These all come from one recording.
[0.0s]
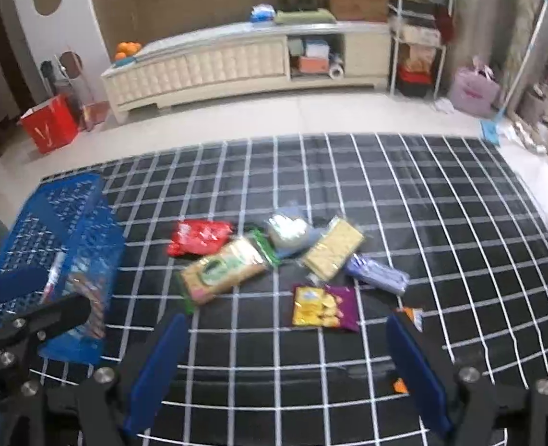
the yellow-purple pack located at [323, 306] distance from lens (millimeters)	331
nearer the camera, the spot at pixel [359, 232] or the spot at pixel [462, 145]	spot at pixel [359, 232]
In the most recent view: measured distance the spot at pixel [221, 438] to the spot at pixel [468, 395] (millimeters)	286
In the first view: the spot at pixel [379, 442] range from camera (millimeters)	225
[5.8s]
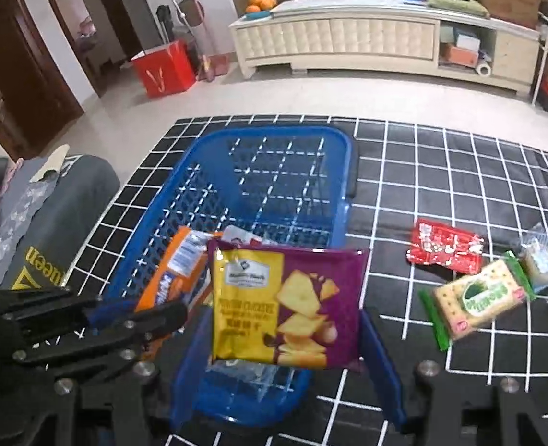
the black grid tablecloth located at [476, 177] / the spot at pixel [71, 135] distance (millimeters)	2852
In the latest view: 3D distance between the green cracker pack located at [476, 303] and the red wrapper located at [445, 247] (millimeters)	78
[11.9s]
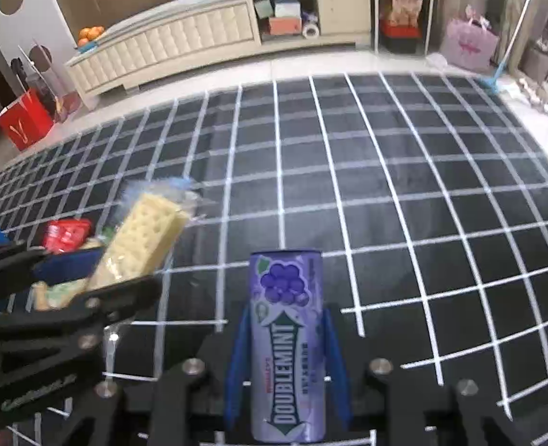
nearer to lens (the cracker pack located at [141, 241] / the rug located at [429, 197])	cracker pack
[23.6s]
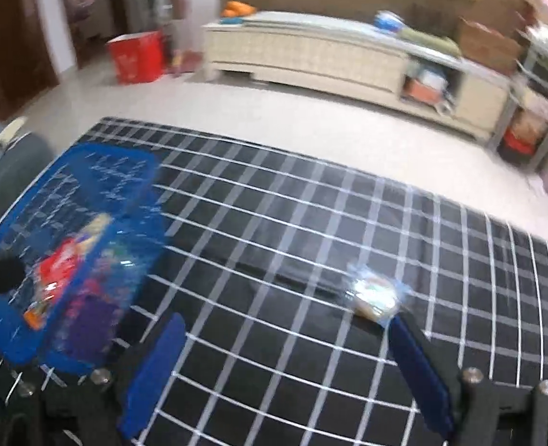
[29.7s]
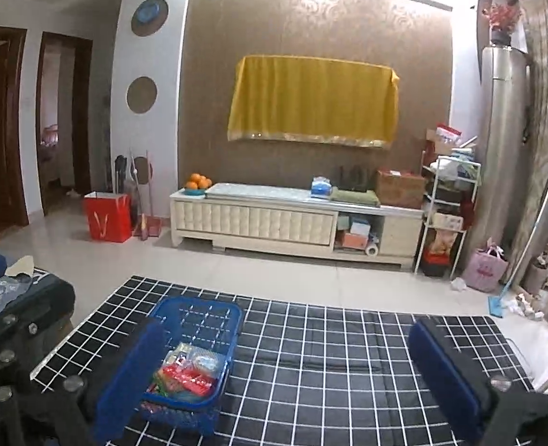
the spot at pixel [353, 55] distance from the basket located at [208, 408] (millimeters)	2206
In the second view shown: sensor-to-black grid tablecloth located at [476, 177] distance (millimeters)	352
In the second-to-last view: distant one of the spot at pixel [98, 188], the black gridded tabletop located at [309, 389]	spot at pixel [98, 188]
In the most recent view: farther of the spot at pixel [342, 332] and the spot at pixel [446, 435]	spot at pixel [342, 332]
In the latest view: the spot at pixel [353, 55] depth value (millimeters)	1840
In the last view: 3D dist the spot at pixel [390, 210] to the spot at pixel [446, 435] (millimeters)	1585
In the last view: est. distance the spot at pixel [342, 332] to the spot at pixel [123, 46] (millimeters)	2710
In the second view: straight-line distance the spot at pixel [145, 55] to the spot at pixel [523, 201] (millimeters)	2116
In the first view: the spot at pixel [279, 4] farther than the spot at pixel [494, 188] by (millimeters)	1008
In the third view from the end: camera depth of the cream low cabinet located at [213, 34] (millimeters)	1275
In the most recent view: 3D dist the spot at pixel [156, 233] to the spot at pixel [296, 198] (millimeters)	1193
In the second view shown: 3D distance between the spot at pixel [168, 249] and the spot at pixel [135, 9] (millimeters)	3727
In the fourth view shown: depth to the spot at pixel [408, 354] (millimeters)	87
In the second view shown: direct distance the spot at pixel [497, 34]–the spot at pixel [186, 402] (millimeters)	1747
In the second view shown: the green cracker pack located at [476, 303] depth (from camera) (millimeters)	241
